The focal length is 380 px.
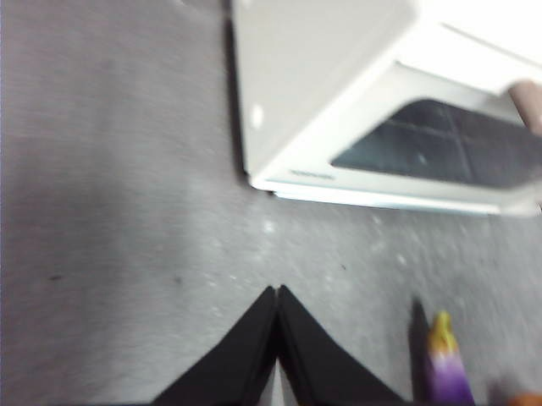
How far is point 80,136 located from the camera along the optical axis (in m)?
0.28

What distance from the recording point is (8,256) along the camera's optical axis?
23.1cm

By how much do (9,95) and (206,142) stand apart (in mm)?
141

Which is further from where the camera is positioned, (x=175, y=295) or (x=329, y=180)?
(x=329, y=180)

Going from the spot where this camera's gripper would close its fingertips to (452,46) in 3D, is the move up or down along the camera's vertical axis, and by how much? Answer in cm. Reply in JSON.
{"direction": "up", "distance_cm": 10.0}

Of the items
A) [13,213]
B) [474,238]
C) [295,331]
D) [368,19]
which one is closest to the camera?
[295,331]

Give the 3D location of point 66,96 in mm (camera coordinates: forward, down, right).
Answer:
(287, -79, -156)

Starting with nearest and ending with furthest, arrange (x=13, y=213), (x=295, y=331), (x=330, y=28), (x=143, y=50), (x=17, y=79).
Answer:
(x=295, y=331) < (x=330, y=28) < (x=13, y=213) < (x=17, y=79) < (x=143, y=50)

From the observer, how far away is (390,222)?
1.294ft

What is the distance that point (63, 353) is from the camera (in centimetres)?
22.4

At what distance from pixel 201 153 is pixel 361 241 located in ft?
0.56

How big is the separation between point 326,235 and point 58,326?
0.709ft

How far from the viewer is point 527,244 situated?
495mm

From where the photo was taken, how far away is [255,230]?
0.32 m

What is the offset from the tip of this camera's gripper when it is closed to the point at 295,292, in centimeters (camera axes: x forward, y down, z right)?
(18.8, 4.2, 1.3)

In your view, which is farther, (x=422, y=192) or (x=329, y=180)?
(x=422, y=192)

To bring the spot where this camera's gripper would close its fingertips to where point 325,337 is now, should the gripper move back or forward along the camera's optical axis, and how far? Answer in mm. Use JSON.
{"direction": "back", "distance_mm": 37}

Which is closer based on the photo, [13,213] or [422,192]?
[13,213]

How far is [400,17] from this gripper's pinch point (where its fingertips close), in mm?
126

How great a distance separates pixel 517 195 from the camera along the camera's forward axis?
399 mm

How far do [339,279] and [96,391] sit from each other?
19.9cm

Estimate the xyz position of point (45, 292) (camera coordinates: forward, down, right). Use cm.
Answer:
(23.2, 5.3, -13.9)

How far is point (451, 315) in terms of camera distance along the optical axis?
0.38m

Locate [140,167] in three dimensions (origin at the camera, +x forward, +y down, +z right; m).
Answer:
(0.292, -0.027, -0.104)

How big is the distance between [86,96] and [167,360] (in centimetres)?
20.2

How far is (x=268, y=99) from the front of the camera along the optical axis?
10.70 inches

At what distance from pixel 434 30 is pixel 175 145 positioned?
0.700 ft
